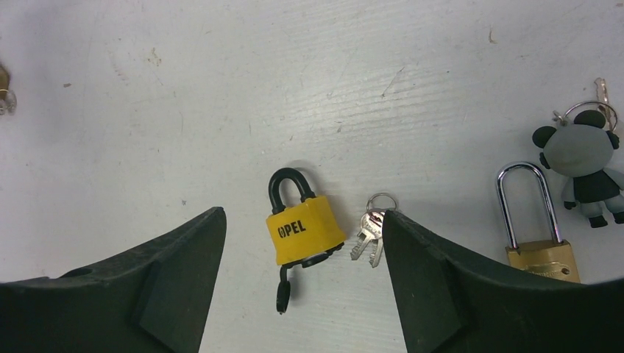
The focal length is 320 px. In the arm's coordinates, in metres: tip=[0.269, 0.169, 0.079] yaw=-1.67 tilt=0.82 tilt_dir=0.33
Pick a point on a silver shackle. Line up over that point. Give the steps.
Silver shackle: pixel (521, 165)
Where the gripper would land: (350, 188)
Gap right in the image ≈ 0.098 m
Gap up in the image ≈ 0.021 m
Image right, in the arm's axes = (cos(yaw), sin(yaw)) = (cos(-1.67), sin(-1.67)) = (-0.099, -0.995)
Image up, in the arm's axes = (-sin(yaw), cos(yaw)) = (0.995, -0.099)
Move = gap right * image right + gap up * image up = 0.098 * (-0.099, -0.995) + 0.021 * (0.995, -0.099) = (0.011, -0.100) m
Goal = tip + move = (0.269, 0.169) + (0.011, -0.100) = (0.280, 0.069) m
Distance to move = sqrt(0.011^2 + (-0.100)^2) = 0.101 m
Lined up before moving (within 0.02 m)? 0.101 >= 0.02, so no
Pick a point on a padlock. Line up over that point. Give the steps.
Padlock: pixel (308, 237)
Where the gripper would land: (350, 188)
Gap right in the image ≈ -0.018 m
Gap up in the image ≈ -0.028 m
Image right, in the arm's axes = (cos(yaw), sin(yaw)) = (cos(-1.67), sin(-1.67)) = (-0.099, -0.995)
Image up, in the arm's axes = (-sin(yaw), cos(yaw)) = (0.995, -0.099)
Move = gap right * image right + gap up * image up = -0.018 * (-0.099, -0.995) + (-0.028) * (0.995, -0.099) = (-0.026, 0.021) m
Goal = tip + move = (0.269, 0.169) + (-0.026, 0.021) = (0.243, 0.190) m
Distance to move = sqrt((-0.026)^2 + 0.021^2) = 0.033 m
Lined up before moving (within 0.02 m)? 0.033 >= 0.02, so no
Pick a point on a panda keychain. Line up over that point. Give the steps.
Panda keychain: pixel (577, 145)
Where the gripper would land: (350, 188)
Gap right in the image ≈ 0.119 m
Gap up in the image ≈ 0.033 m
Image right, in the arm's axes = (cos(yaw), sin(yaw)) = (cos(-1.67), sin(-1.67)) = (-0.099, -0.995)
Image up, in the arm's axes = (-sin(yaw), cos(yaw)) = (0.995, -0.099)
Move = gap right * image right + gap up * image up = 0.119 * (-0.099, -0.995) + 0.033 * (0.995, -0.099) = (0.021, -0.122) m
Goal = tip + move = (0.269, 0.169) + (0.021, -0.122) = (0.290, 0.047) m
Distance to move = sqrt(0.021^2 + (-0.122)^2) = 0.124 m
Lined up before moving (within 0.02 m)? 0.124 >= 0.02, so no
